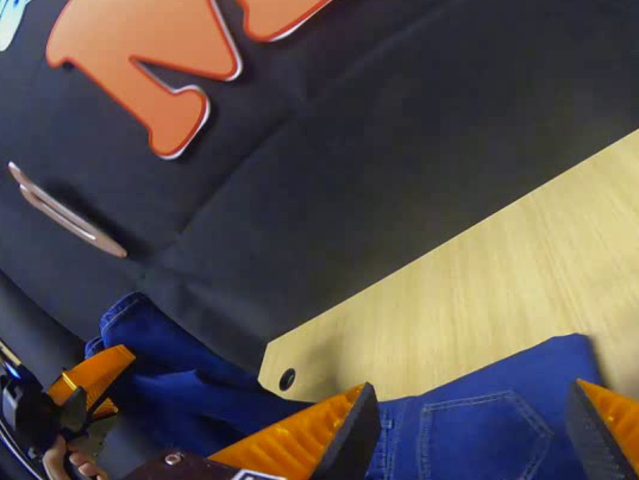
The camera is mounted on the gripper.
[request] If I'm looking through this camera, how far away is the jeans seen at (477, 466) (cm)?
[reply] Close to 23 cm.
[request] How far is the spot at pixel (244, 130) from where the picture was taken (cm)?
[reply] Estimated at 44 cm.
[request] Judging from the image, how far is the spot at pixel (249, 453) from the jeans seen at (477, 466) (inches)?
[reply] Roughly 9 in.
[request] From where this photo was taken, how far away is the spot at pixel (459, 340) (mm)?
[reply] Estimated at 404 mm.
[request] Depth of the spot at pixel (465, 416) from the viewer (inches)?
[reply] It's 11 in away.
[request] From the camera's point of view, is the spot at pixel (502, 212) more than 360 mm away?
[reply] Yes
